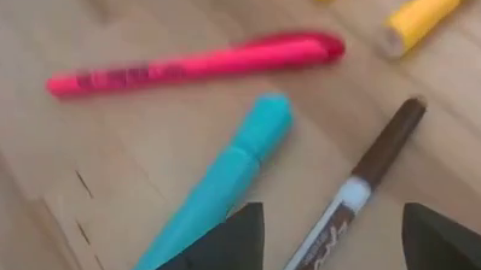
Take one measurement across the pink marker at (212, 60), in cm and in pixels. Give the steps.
Real size ≈ 13.8 cm
Endpoints: (47, 83), (344, 43)
Size in the image = √((344 - 47)² + (83 - 43)²) = 300 px
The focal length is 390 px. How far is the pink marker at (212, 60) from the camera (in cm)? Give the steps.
Distance = focal length · real size / size in the image = 390 · 13.8 / 300 = 17.9 cm
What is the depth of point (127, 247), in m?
0.151
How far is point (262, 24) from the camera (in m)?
0.199
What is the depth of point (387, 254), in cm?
14.8
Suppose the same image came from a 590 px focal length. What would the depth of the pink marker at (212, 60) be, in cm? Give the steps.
Distance = focal length · real size / size in the image = 590 · 13.8 / 300 = 27.1 cm
